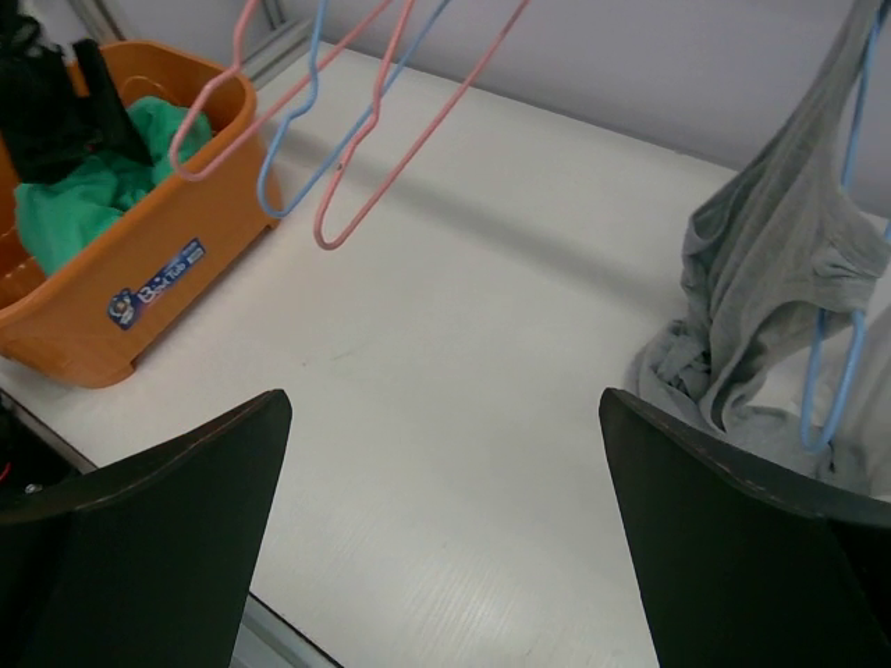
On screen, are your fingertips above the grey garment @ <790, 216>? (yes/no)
no
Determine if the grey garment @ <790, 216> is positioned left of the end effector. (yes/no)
no
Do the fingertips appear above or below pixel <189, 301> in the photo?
below
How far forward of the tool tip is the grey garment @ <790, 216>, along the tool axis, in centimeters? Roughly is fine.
approx. 19 cm
